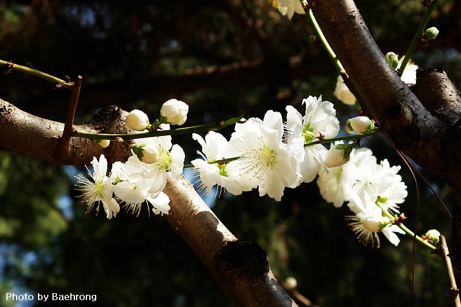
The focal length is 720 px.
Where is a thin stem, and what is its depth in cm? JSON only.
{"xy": [161, 132], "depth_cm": 32.1}
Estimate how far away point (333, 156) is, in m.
0.356
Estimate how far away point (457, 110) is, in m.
0.356
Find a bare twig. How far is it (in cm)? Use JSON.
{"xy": [69, 120], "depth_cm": 34.4}
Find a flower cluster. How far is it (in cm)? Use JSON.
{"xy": [257, 165], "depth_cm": 36.3}
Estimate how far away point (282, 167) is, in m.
0.350
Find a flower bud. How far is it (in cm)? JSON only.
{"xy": [343, 92], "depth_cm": 46.7}
